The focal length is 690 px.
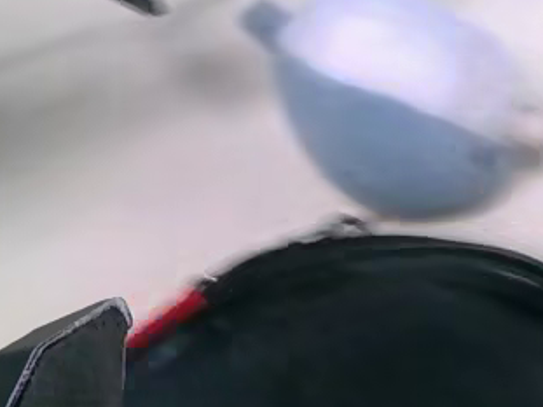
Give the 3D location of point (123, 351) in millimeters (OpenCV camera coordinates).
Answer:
(-22, 22, 100)

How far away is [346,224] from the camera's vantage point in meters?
0.232

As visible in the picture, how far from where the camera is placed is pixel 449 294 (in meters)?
0.206

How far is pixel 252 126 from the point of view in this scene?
0.260 m

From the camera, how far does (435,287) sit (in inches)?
8.17

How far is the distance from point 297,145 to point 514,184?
77mm

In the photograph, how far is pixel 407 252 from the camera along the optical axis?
21.6cm

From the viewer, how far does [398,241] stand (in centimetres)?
22.0

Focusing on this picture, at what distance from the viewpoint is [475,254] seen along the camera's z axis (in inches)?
8.45

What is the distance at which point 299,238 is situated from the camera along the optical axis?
0.750 feet

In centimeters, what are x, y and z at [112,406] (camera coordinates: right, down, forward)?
(-2.2, 2.8, 9.2)

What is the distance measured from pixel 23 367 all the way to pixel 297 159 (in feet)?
0.602

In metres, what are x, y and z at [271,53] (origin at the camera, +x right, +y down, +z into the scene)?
(0.000, -0.060, 0.281)

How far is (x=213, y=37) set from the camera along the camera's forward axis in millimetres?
290
